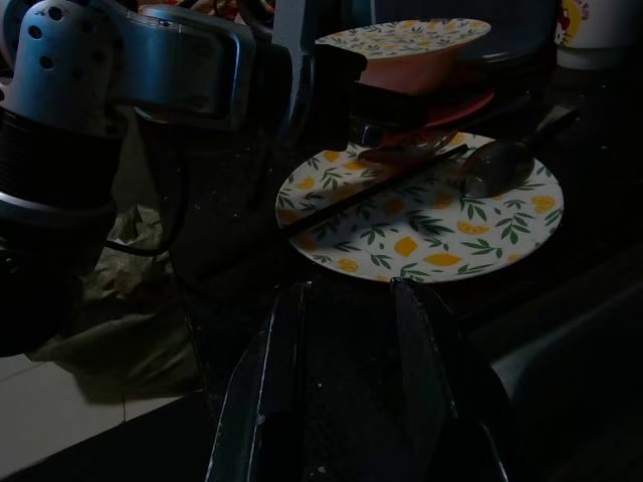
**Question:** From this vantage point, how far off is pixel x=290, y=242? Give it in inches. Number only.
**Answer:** 10.5

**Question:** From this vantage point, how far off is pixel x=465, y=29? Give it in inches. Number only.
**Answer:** 17.1

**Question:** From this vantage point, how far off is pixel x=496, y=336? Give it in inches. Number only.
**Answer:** 8.1

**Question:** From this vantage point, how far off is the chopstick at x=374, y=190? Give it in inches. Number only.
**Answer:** 12.0

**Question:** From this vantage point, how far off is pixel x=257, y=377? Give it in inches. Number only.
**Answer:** 2.9

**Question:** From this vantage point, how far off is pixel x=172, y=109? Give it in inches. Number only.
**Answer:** 8.1

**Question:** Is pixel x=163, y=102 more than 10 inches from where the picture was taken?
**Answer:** No

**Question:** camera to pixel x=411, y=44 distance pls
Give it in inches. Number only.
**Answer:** 16.4

